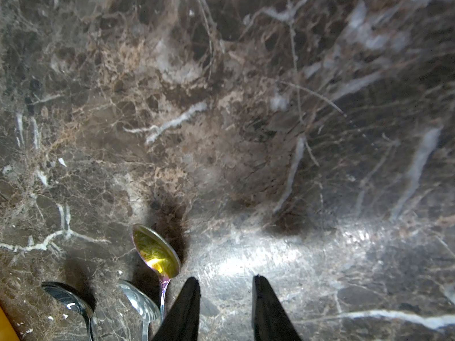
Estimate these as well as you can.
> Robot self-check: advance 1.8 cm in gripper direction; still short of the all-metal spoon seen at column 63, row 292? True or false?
true
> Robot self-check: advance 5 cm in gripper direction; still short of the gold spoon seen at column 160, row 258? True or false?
false
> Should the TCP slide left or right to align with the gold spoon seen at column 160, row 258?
left
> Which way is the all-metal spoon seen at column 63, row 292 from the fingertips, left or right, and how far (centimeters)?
left by 14.2 cm
